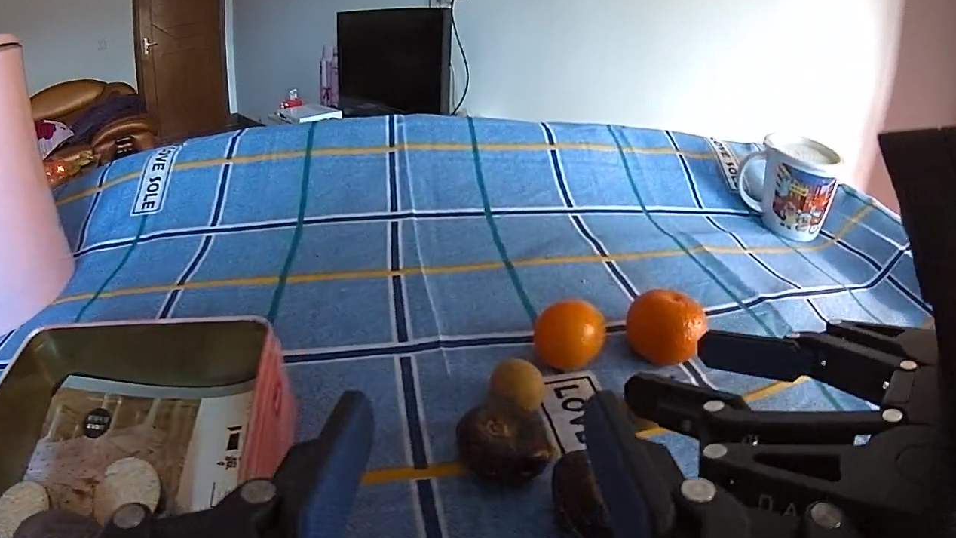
**If the two objects were slid sideways until they lined up along the camera's line of sight, which would block the other from view, the orange located at <567, 334> or the dark wrinkled fruit located at <580, 508>?**
The dark wrinkled fruit.

**After exchanging the positions of the dark wrinkled fruit located at <580, 508> and the orange located at <567, 334>, would the camera see the orange located at <567, 334> as the more distant of the two?**
No.

